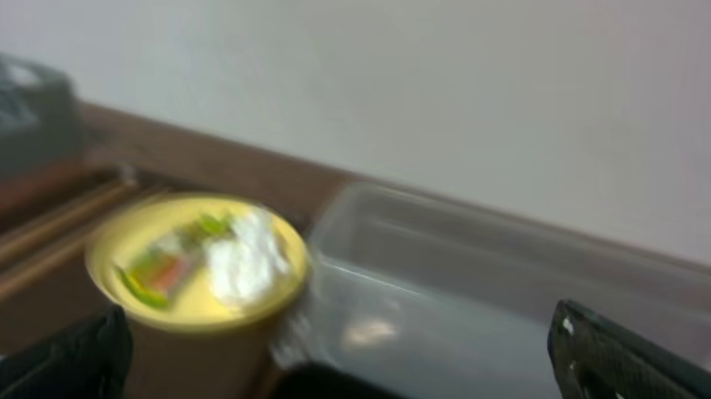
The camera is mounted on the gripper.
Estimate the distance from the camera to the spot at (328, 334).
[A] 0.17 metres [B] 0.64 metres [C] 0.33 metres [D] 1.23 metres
C
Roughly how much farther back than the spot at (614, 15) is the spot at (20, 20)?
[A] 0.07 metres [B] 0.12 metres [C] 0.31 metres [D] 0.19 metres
D
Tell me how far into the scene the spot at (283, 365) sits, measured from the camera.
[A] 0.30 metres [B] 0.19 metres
A
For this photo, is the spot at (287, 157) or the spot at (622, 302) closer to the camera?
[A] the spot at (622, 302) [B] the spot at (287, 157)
A
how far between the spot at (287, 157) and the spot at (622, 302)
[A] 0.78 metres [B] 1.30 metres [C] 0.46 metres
C
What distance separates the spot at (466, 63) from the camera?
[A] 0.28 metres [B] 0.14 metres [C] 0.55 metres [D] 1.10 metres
C
